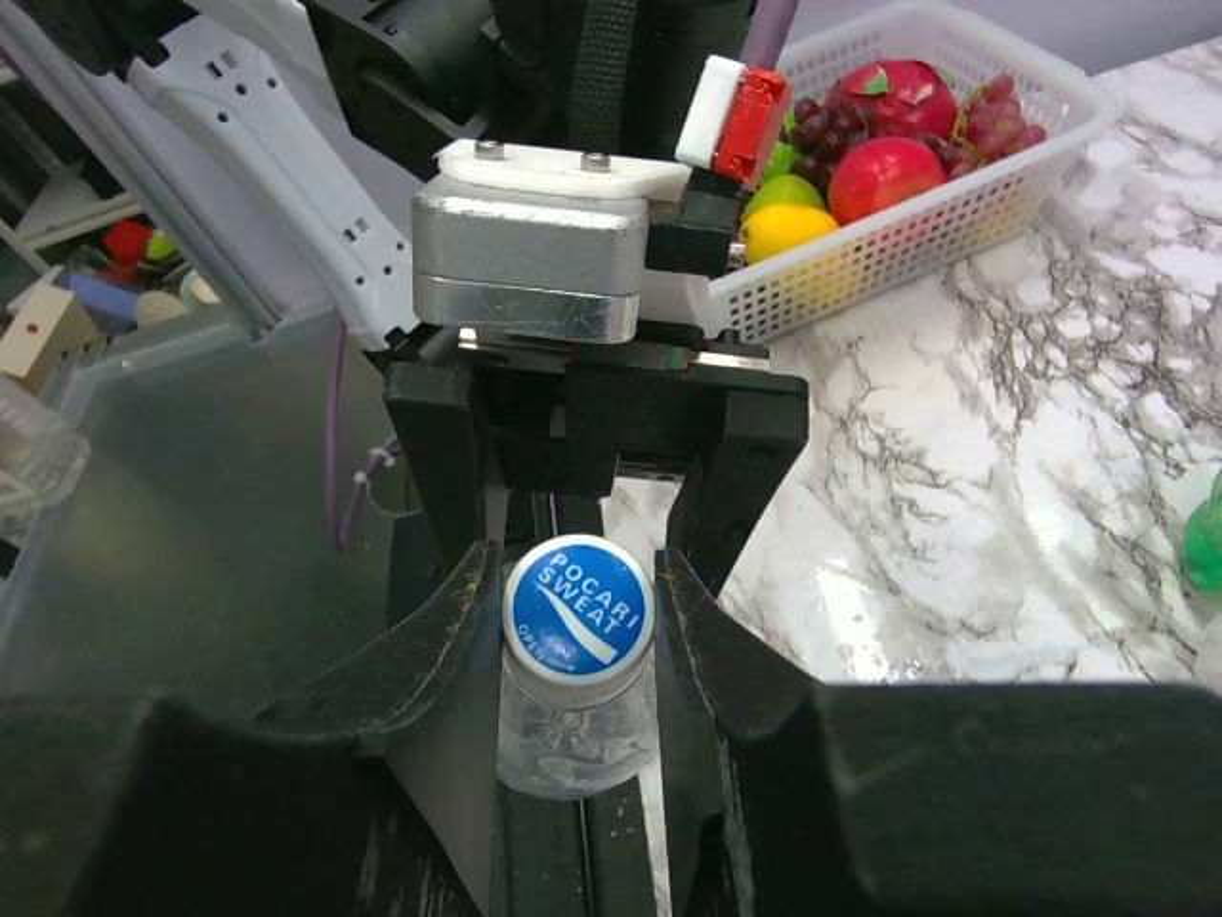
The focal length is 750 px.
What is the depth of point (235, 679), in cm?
53.6
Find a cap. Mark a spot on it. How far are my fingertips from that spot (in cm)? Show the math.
Where the fingertips would meet: pixel (585, 561), depth: about 14.9 cm
Cap: pixel (579, 593), depth: about 13.6 cm
Forward = object depth - fingertip depth = 13.6 - 14.9 = -1.3 cm
Right of the fingertips: about -0.1 cm
Down from the fingertips: about 0.4 cm
Distance = sqrt(forward^2 + right^2 + down^2) = sqrt((-1.3)^2 + (-0.1)^2 + 0.4^2) = 1.4 cm
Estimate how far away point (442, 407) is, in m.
0.18
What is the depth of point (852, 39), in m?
0.66
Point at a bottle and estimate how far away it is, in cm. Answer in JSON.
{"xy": [579, 715], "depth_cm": 13.8}
